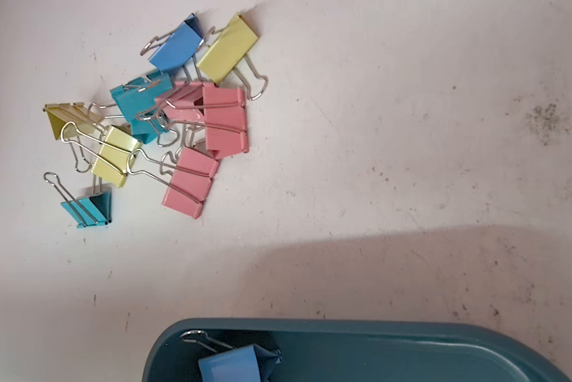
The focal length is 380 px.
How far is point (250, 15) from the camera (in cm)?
32.9
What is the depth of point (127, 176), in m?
0.39
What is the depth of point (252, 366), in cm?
25.0
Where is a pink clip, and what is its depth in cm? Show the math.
Location: (196, 167)
Endpoints: (180, 211), (202, 153)
Size in the image = √((202 − 180)² + (211 − 153)²) = 62 px
Physical size ≈ 5.1 cm
Depth = focal length × physical size ÷ size in the image = 380 × 5.1 ÷ 62 = 31.3 cm
